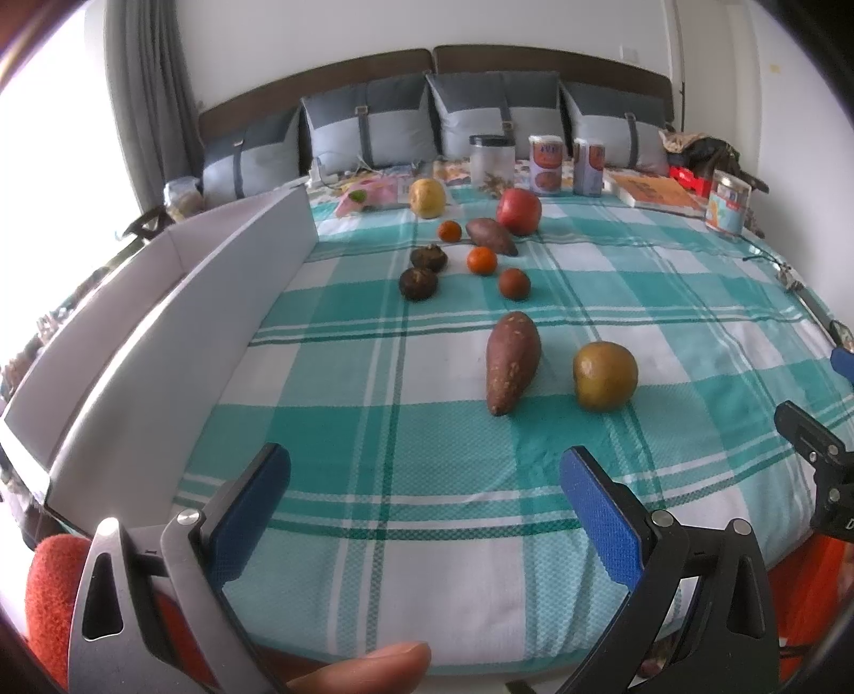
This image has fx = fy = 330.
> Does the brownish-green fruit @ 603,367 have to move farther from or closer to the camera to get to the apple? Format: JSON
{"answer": "farther"}
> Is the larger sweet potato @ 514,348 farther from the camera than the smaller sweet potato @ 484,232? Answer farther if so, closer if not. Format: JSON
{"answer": "closer"}
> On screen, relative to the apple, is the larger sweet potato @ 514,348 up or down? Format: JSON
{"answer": "down"}
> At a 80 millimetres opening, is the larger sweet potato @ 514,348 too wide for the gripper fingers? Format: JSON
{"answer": false}
